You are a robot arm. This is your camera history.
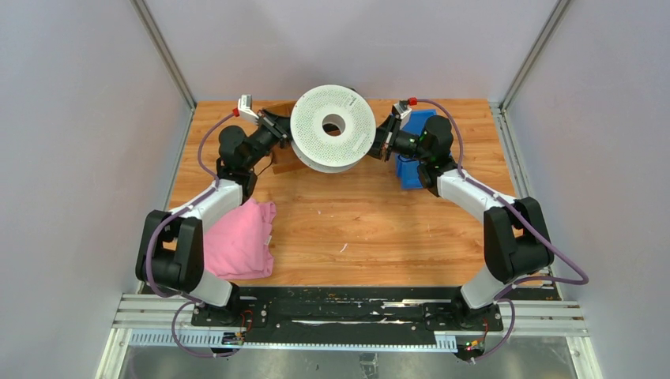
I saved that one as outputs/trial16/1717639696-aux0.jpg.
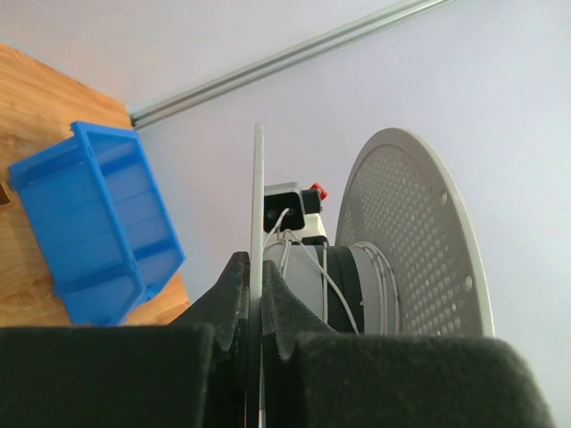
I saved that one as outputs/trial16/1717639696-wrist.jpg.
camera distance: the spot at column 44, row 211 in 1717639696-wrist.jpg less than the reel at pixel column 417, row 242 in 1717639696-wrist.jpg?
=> nope
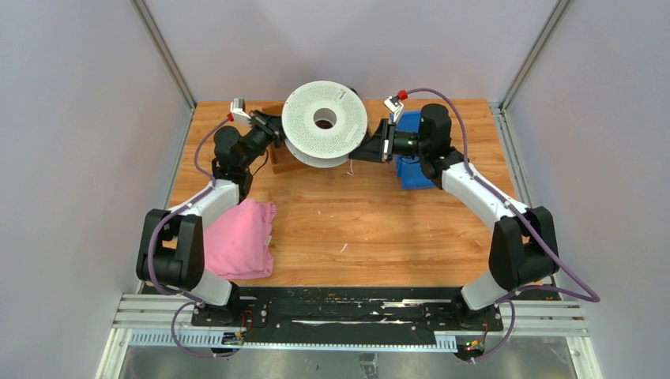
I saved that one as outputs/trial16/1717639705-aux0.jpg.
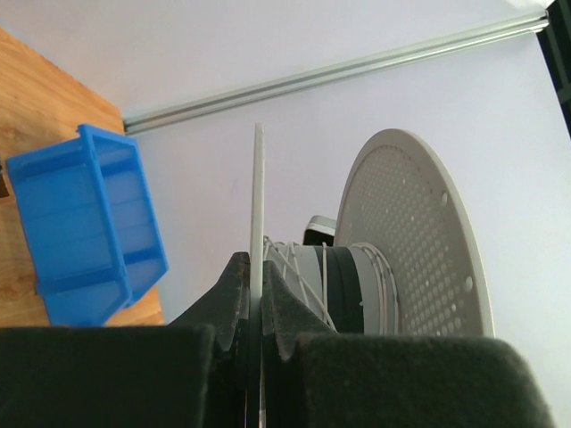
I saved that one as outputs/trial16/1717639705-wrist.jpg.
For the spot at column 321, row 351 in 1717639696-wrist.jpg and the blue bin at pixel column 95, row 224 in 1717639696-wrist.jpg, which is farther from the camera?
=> the blue bin at pixel column 95, row 224 in 1717639696-wrist.jpg
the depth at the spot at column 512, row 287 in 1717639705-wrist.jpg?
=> ~87.8 centimetres
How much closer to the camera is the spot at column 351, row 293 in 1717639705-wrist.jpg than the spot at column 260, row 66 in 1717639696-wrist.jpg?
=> 67.8 centimetres
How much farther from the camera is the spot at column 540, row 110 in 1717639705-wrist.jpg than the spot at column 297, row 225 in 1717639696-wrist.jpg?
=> 53.1 centimetres
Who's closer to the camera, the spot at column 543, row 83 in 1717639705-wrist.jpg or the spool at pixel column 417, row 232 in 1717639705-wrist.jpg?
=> the spool at pixel column 417, row 232 in 1717639705-wrist.jpg
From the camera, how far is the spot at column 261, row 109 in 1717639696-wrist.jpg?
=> ~87.3 centimetres
